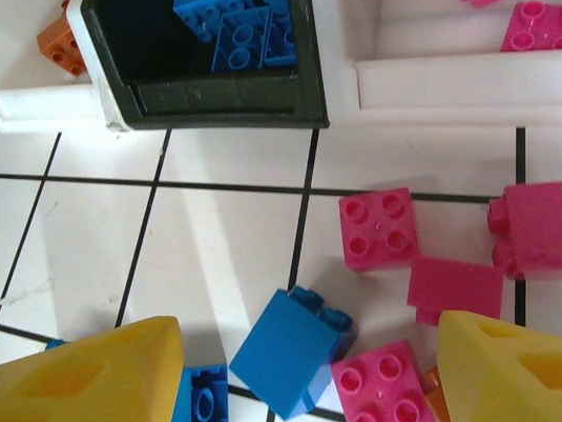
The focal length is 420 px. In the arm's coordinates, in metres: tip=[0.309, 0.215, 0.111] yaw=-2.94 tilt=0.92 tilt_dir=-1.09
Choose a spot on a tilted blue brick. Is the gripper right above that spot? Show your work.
Tilted blue brick: pixel (293, 347)
Spot straight below the gripper: (378, 347)
Error right in the image ≈ -0.031 m
Error up in the image ≈ 0.000 m
Image right, in the arm's axes = (cos(yaw), sin(yaw)) = (cos(-2.94), sin(-2.94)) = (-0.980, -0.200)
Image up, in the arm's axes = (-sin(yaw), cos(yaw)) = (0.200, -0.980)
Move = error right × image right + error up × image up = -0.031 × (-0.980, -0.200) + 0.000 × (0.200, -0.980) = (0.030, 0.006) m
Goal = tip + move = (0.309, 0.215) + (0.030, 0.006) = (0.339, 0.221) m
Length of the move = √(0.030² + 0.006²) = 0.031 m
Lined up (within 0.02 m)? 0.031 ≥ 0.02, so no
